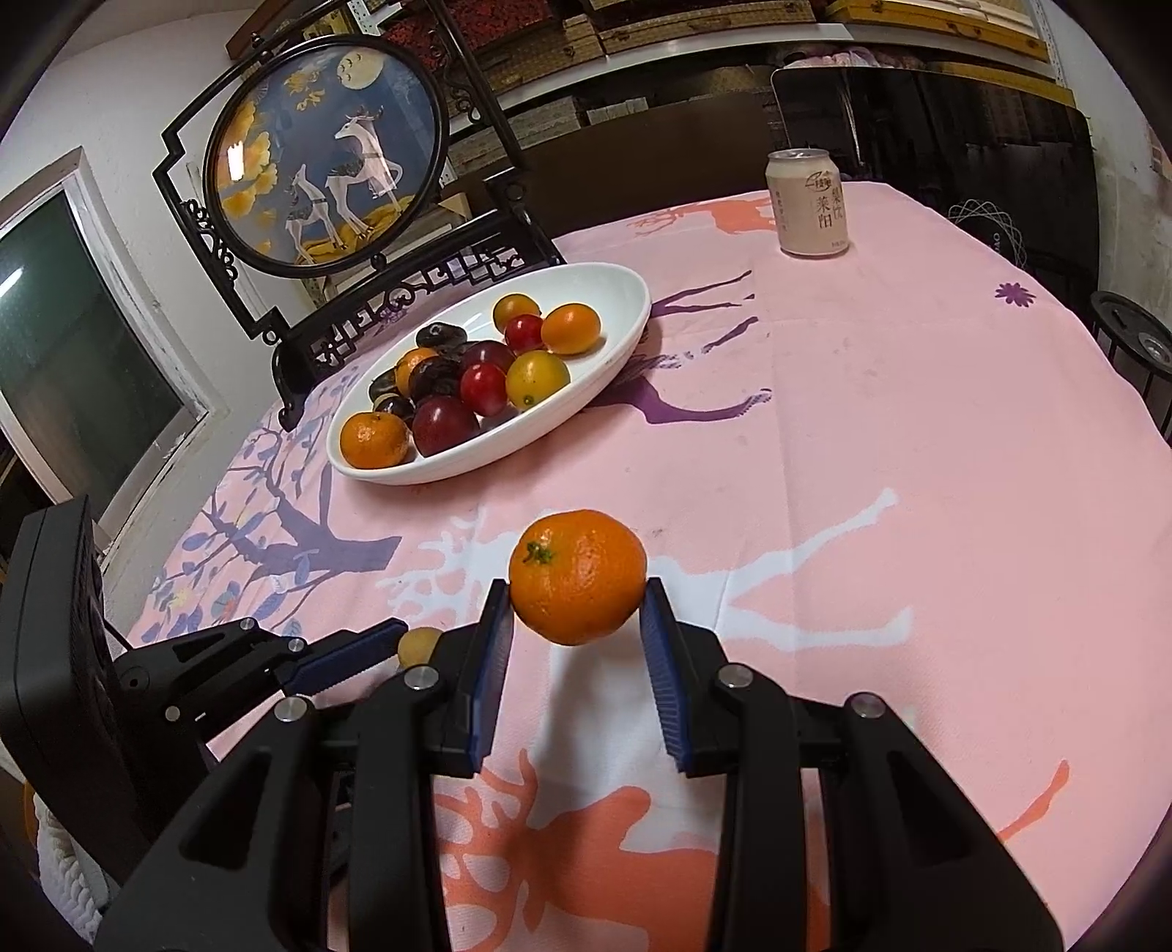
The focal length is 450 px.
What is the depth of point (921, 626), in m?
0.111
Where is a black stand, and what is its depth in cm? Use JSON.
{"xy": [329, 153], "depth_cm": 34.8}
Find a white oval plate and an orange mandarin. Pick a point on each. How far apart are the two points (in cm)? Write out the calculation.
White oval plate: pixel (615, 292), depth: about 31.8 cm
Orange mandarin: pixel (578, 578), depth: about 10.9 cm
Difference across the image: about 16.6 cm
Depth difference = 31.8 - 10.9 = 20.9 cm
Distance = sqrt(difference across the image^2 + depth difference^2) = sqrt(16.6^2 + 20.9^2) = 26.7 cm
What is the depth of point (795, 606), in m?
0.139
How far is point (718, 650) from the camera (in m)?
0.090
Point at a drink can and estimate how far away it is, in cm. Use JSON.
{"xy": [809, 201], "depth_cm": 27.2}
